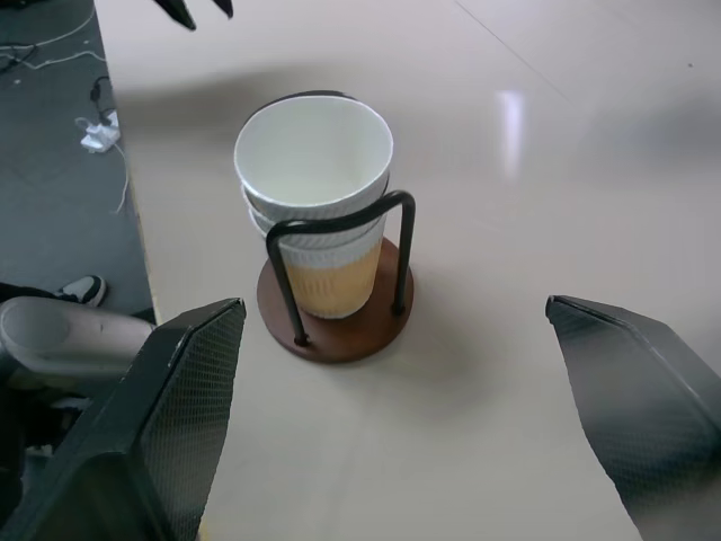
farther object (pixel <118, 343> | pixel <464, 409>): pixel <118, 343>
farther object (pixel <354, 298> | pixel <343, 108>): pixel <354, 298>
farther object (pixel <364, 231> | pixel <619, 477>): pixel <364, 231>
pixel <283, 284> depth estimate: 8.9 inches
distance from pixel <283, 284> to pixel <118, 343>: 14.0 inches
real distance pixel <464, 409> to pixel <354, 298>: 3.6 inches
